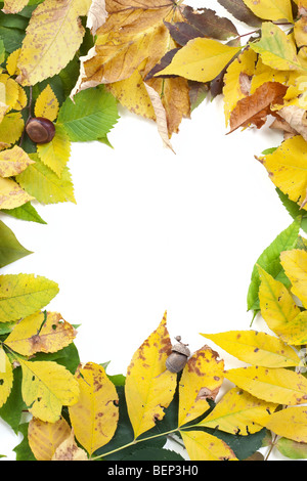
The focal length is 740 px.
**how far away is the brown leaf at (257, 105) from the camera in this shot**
0.526 m

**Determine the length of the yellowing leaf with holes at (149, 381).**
0.085 m

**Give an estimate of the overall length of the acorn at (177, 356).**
0.025 m

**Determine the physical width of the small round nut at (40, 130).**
0.019 m

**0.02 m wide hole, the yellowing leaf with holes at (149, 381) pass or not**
no

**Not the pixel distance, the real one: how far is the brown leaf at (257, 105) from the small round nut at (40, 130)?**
0.157 m

